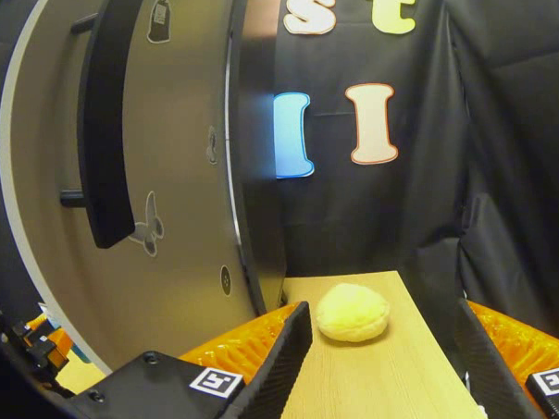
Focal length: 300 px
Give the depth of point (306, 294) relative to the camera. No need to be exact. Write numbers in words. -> eight hundred one millimetres
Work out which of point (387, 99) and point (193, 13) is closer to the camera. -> point (193, 13)
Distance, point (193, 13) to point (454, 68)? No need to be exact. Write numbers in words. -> nine hundred forty-two millimetres
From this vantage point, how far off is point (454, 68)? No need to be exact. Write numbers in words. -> seven hundred seventy-nine millimetres
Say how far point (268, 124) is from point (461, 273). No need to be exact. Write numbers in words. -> eight hundred fifty-five millimetres
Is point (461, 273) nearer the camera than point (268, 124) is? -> no
